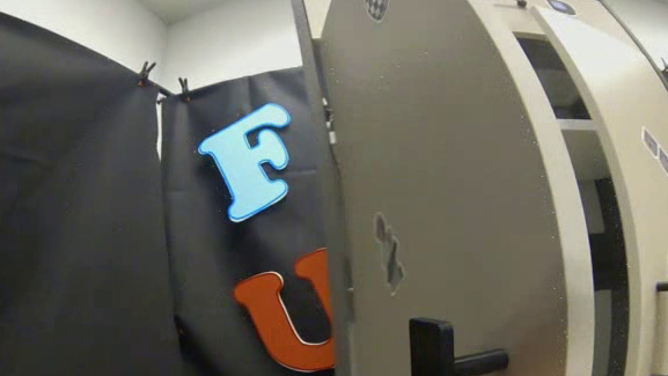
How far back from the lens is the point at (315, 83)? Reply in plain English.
The range from the camera to the point at (315, 83) is 15.8in.

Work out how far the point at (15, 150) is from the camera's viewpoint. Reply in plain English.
From the viewpoint of this photo, the point at (15, 150) is 22.0in away.

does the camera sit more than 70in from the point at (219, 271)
no

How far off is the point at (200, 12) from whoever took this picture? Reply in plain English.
The camera is separated from the point at (200, 12) by 69.6in.

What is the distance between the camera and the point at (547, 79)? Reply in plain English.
Seen from the camera, the point at (547, 79) lies at a depth of 21.3in.

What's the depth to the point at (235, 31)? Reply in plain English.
The distance between the lens and the point at (235, 31) is 65.2in.

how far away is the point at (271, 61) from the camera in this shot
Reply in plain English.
Along the camera's viewing axis, the point at (271, 61) is 61.1in out.

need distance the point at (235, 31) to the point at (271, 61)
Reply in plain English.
In the real scene, the point at (235, 31) and the point at (271, 61) are separated by 13.3in, point to point.

